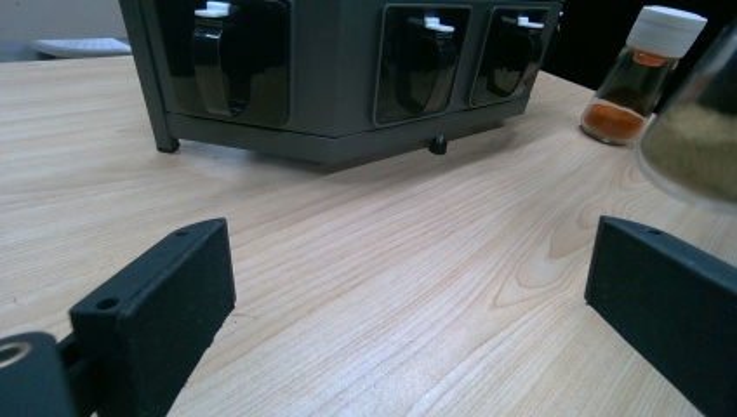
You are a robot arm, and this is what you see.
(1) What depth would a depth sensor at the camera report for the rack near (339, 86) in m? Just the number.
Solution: 0.229
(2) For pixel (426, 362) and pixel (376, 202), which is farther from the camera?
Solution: pixel (376, 202)
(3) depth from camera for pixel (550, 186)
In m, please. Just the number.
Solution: 0.319
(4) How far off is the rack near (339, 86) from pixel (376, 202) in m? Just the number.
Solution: 0.083
